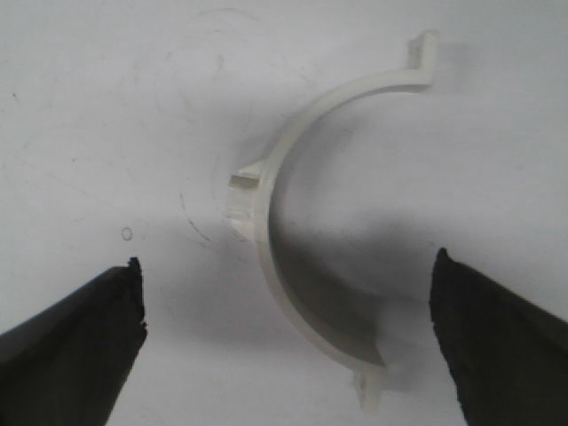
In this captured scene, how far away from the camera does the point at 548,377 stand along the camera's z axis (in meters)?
0.070

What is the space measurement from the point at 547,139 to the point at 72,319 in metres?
0.191

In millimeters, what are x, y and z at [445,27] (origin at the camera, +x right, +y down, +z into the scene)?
(67, -70, 184)

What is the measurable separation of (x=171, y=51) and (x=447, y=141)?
12.4 centimetres

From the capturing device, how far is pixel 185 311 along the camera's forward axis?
7.58 inches

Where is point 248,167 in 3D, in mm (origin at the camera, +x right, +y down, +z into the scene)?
(-15, -11, 183)

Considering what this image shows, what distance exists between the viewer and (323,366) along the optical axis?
194 mm

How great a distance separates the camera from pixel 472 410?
89mm

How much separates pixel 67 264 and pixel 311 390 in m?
0.120

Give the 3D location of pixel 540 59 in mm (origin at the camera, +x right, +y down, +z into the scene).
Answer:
(108, -57, 185)

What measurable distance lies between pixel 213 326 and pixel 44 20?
0.149 meters

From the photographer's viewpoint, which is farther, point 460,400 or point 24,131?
point 24,131

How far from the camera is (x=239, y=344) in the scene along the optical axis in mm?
193

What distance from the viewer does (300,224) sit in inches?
7.47

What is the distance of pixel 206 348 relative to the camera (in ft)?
0.635

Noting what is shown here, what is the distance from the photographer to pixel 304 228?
0.623 feet

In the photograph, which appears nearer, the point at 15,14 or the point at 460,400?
the point at 460,400

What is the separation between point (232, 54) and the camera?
18.5 cm

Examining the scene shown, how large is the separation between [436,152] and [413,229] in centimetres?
3.5

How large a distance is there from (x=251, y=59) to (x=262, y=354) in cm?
12.9

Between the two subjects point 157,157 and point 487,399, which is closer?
point 487,399
